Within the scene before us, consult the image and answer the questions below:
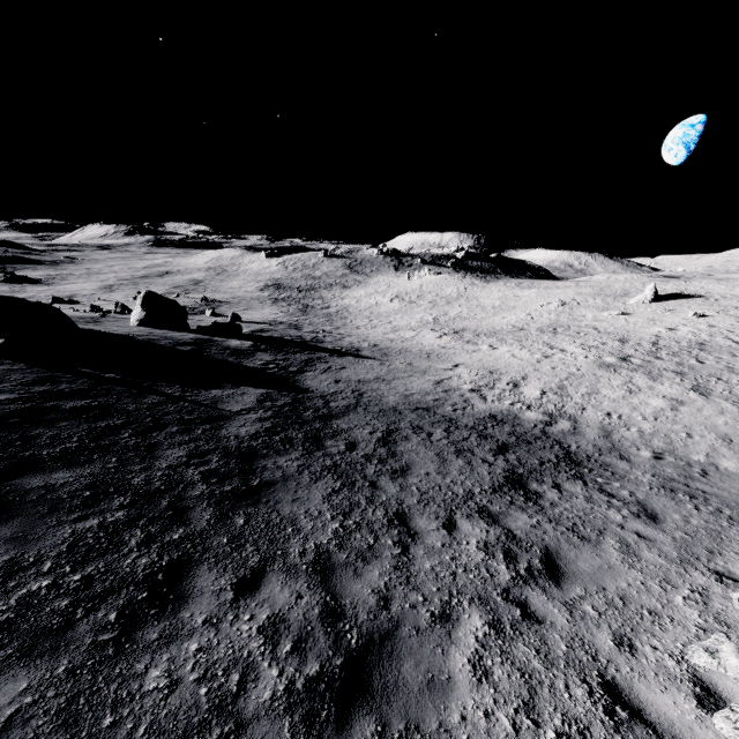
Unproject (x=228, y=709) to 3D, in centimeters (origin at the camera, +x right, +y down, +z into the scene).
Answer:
(-140, 336, 365)

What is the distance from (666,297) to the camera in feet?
143

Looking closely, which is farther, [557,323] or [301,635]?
[557,323]

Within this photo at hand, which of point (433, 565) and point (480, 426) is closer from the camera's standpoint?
point (433, 565)

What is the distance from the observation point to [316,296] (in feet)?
261

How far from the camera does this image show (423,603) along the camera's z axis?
18.0 ft

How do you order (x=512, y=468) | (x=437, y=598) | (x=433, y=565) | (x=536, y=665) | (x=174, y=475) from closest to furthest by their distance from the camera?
(x=536, y=665)
(x=437, y=598)
(x=433, y=565)
(x=174, y=475)
(x=512, y=468)

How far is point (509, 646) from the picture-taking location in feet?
16.1

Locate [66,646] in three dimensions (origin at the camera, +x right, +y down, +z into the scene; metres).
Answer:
(-3.23, 2.94, 3.93)

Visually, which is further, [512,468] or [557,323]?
[557,323]

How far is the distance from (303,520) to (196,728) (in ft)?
11.9

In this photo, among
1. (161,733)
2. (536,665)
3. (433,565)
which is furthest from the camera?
(433,565)

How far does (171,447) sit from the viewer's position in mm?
8695

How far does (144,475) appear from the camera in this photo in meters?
7.35

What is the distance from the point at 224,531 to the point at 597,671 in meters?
5.65

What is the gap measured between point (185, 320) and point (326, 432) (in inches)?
779

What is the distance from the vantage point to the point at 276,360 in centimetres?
2025

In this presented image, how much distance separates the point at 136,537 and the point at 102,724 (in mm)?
2672

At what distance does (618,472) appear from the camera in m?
11.3

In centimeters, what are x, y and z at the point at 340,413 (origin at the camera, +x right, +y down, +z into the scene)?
(-108, 163, 1355)

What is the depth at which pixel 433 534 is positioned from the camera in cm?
732

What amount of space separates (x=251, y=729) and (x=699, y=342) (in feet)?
116

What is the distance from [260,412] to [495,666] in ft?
31.1
